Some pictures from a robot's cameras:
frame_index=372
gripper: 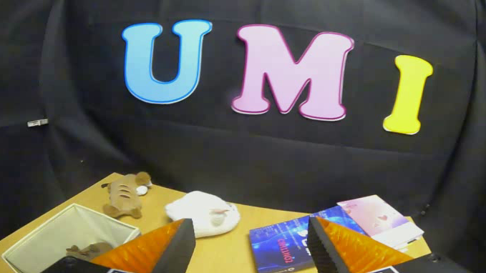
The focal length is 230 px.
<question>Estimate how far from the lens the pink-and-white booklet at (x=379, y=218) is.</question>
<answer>52.2 cm, roughly.</answer>
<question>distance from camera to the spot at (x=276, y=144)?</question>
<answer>Depth: 77.3 cm.</answer>
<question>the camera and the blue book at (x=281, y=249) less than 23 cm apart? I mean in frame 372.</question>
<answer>No</answer>
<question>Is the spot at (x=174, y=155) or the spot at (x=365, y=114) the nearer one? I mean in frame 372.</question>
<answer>Looks like the spot at (x=365, y=114).</answer>
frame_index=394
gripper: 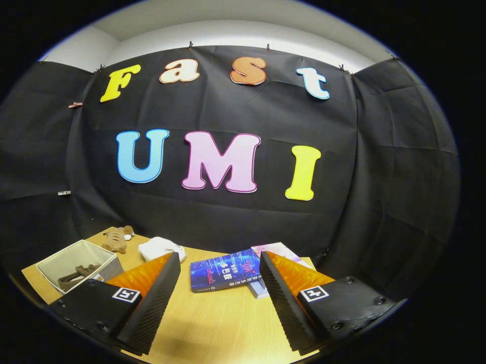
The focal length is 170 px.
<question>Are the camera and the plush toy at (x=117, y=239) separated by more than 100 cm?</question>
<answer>No</answer>
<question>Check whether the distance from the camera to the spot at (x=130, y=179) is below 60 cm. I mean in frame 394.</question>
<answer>No</answer>
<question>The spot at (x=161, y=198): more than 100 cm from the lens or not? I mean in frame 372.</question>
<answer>No</answer>
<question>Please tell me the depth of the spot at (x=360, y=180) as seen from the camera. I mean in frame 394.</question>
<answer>Approximately 78.7 cm.</answer>
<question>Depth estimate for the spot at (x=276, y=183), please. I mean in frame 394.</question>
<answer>The depth is 80.8 cm.</answer>
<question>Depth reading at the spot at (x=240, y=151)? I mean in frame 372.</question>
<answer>About 80.1 cm.</answer>
